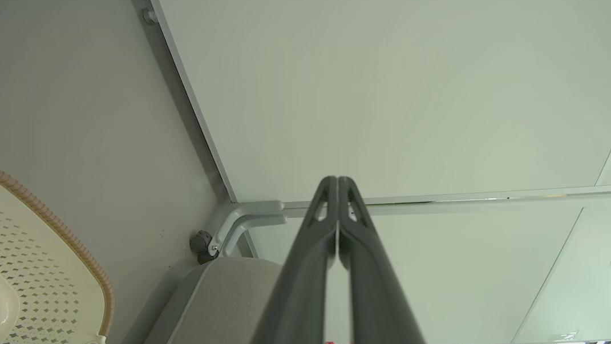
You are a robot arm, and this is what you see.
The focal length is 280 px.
Query: What's the depth to the basket at (26, 282) in centimetres? Round it.
Result: 41 cm
Query: What's the depth to point (462, 279) in centimetres? Round it.
Result: 107 cm
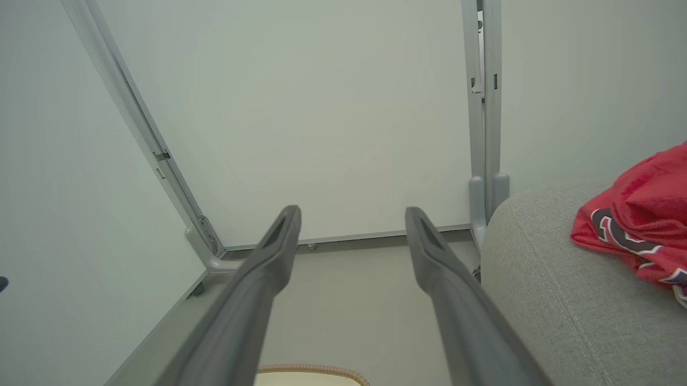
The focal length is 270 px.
Query: What's the depth to point (198, 54) in centimetres? Round it.
Result: 71 cm
Query: What's the depth to point (112, 259) in centimetres? Round it.
Result: 65 cm
